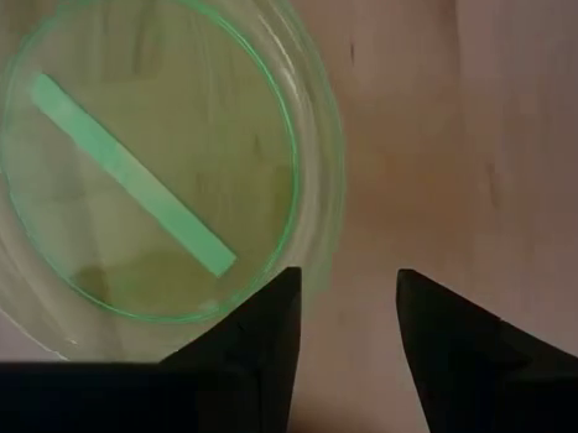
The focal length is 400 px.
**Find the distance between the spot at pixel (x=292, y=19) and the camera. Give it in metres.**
0.12 m

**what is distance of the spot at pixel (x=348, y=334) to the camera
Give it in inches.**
5 in

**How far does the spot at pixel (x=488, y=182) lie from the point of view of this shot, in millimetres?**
117 mm

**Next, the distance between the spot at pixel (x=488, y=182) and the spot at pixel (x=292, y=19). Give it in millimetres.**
78 mm

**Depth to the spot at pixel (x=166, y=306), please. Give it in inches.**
6 in

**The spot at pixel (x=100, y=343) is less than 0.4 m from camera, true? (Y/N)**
Y

